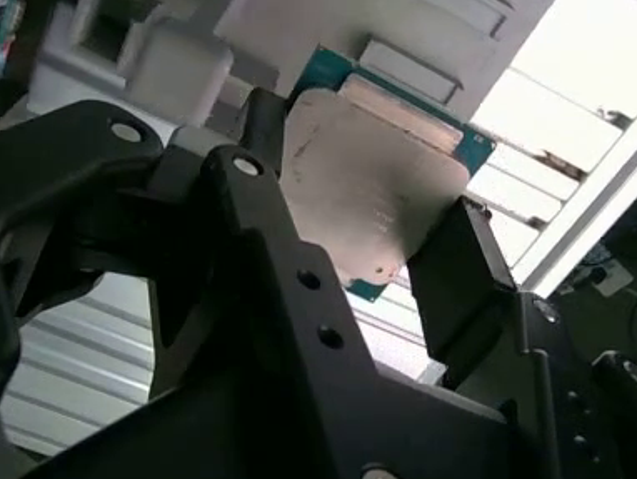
<question>Depth of the spot at pixel 344,336 from the viewer? No need to be exact.</question>
<answer>Depth: 83 mm.</answer>
<question>Please tell me the depth of the spot at pixel 294,296 as seen from the camera. No need to be exact.</question>
<answer>The camera is 85 mm from the spot at pixel 294,296.</answer>
<question>Need depth of the spot at pixel 275,152 from the camera. No need to be exact.</question>
<answer>I'd say 129 mm.</answer>
